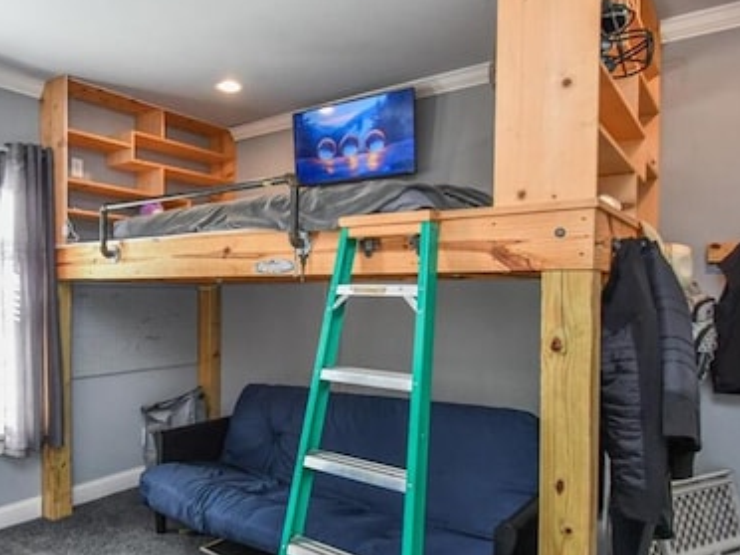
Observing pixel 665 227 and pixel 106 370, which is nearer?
pixel 665 227

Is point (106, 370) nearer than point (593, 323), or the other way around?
point (593, 323)

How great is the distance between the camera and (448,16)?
2766 millimetres

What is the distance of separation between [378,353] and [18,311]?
2167 millimetres

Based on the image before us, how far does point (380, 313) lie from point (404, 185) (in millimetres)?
1763

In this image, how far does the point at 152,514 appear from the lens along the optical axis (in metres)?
3.35

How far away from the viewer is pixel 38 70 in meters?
3.05

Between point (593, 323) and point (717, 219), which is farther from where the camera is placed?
point (717, 219)

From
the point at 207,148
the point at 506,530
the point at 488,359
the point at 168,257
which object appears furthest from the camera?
the point at 207,148

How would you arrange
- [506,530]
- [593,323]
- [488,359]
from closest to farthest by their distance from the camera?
[593,323]
[506,530]
[488,359]

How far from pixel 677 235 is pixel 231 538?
8.34 feet

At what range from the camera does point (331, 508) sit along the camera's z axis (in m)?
2.84

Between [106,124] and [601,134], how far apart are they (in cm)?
303

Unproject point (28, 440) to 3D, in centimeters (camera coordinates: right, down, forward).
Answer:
(-193, 93, 296)

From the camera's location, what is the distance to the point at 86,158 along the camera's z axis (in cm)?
349

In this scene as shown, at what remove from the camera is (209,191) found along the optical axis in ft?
8.38

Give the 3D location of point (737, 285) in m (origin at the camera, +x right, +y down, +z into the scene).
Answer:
(1.53, 0.04, 2.75)

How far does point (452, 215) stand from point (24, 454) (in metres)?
2.74

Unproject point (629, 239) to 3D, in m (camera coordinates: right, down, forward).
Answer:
(0.78, -0.12, 1.95)

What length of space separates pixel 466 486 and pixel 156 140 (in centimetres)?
279

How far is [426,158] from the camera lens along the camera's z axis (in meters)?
3.62

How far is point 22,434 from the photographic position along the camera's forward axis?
2942 millimetres

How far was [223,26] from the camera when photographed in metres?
2.70
